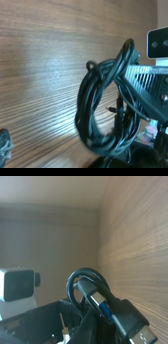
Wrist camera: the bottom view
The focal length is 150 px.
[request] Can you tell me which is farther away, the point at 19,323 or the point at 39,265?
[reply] point at 39,265
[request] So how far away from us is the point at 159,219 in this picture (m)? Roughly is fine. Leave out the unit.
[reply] 0.31
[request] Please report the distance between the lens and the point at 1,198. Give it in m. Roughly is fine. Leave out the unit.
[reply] 0.93
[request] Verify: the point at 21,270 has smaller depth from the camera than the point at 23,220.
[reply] Yes
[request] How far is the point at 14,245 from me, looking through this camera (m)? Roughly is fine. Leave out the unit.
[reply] 0.97
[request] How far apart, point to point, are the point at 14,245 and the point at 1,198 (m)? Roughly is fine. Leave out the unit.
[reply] 0.27
